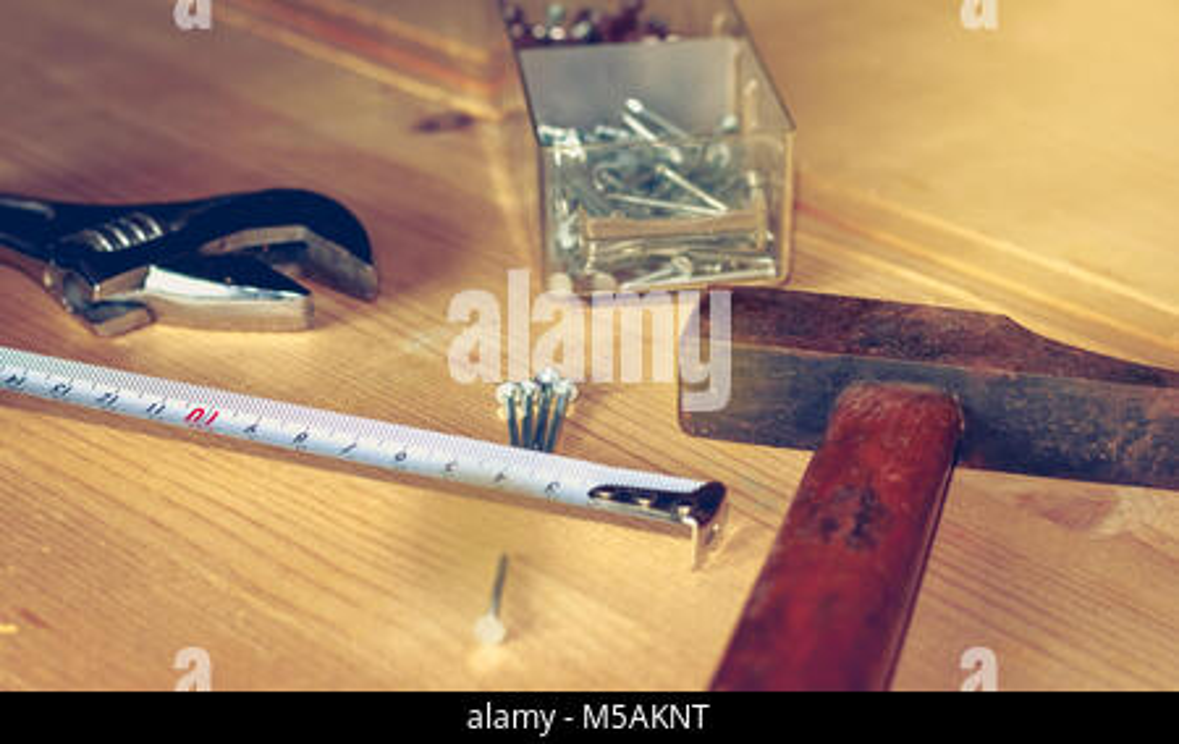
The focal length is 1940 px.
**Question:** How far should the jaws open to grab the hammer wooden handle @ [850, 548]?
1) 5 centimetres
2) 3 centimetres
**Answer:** 2

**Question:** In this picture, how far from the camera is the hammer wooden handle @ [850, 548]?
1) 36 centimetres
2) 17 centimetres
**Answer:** 1

